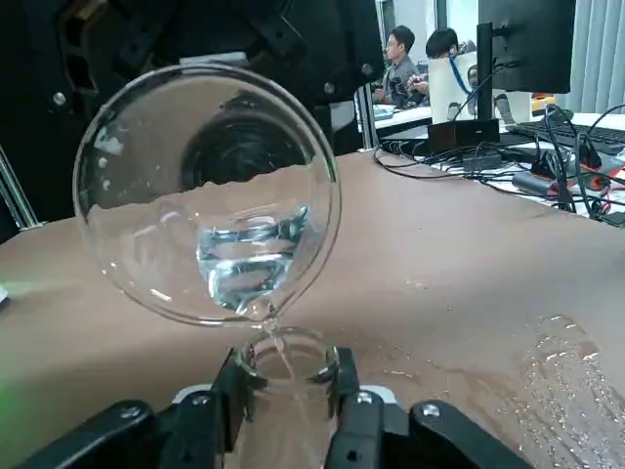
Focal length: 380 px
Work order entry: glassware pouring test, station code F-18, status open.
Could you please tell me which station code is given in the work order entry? The station code given is F-18.
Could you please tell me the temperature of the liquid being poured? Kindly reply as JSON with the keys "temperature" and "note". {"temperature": null, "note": "The temperature of the liquid cannot be determined from the photo."}
Which is nearest the camera out of point (534, 107) and the point at (286, 363)? Reply in plain English. The point at (286, 363) is nearer.
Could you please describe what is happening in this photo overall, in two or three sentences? A clear, round glass container is tilted so that liquid pours from it into a clear glass vessel held between black gripper jaws. Some liquid has spilled on the surface to the right. In the background there are people, a monitor, a keyboard and a tangle of cables.
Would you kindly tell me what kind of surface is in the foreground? A light brown tabletop, partly wet.
